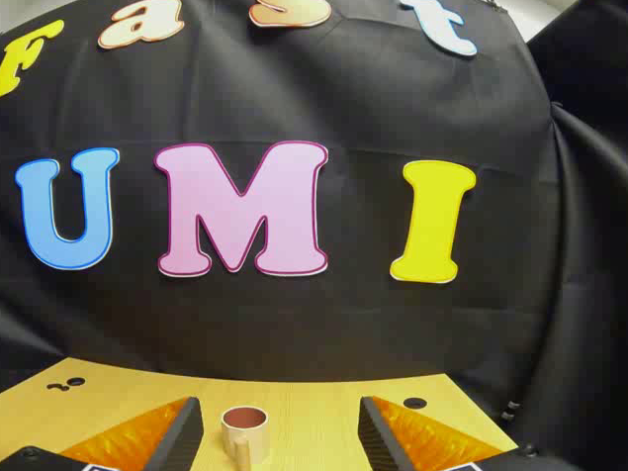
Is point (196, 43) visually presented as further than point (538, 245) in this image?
No

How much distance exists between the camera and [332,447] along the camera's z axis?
44.3 centimetres

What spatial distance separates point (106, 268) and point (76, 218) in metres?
0.15

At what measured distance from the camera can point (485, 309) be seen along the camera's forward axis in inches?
27.21

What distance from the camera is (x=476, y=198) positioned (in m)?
0.65

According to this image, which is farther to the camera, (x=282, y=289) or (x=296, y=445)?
(x=282, y=289)

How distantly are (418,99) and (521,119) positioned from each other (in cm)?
29.8

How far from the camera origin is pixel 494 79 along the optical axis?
0.61 meters

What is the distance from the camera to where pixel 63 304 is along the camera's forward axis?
61.4 centimetres

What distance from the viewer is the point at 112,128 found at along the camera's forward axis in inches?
21.91

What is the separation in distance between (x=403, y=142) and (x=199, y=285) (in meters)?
0.55

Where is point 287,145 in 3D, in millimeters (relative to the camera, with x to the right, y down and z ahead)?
(-49, -201, 604)

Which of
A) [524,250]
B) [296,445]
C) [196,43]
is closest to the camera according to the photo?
[296,445]

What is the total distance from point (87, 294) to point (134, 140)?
433 millimetres

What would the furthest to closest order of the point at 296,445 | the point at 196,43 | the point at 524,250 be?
1. the point at 524,250
2. the point at 196,43
3. the point at 296,445

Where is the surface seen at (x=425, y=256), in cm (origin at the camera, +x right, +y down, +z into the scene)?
(24.5, 4.9, 66.3)

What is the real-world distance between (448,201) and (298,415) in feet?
1.98

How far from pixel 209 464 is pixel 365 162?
70.0cm

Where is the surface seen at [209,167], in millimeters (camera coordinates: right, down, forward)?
(-204, -156, 592)

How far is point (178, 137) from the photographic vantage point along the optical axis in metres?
0.58

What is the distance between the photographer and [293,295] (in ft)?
2.15

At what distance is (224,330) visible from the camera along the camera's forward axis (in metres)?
0.66

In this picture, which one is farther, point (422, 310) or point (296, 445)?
point (422, 310)
